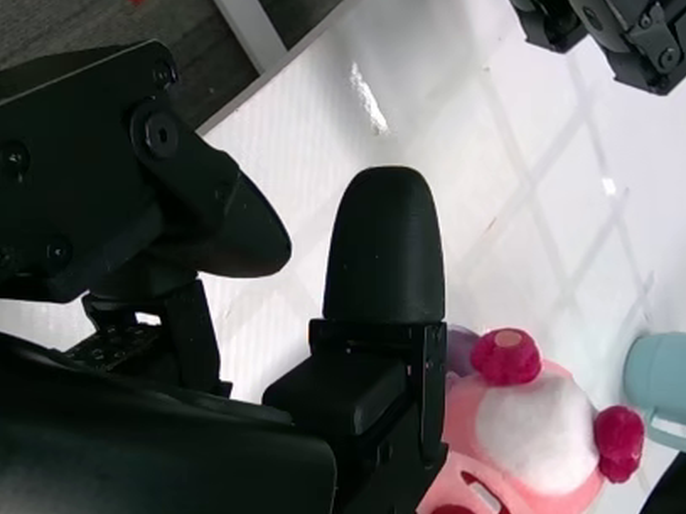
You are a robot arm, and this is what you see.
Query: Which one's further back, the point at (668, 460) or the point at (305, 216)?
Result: That would be the point at (668, 460).
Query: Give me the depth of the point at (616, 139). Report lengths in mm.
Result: Close to 526 mm.
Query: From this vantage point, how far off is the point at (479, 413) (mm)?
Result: The point at (479, 413) sits about 335 mm away.
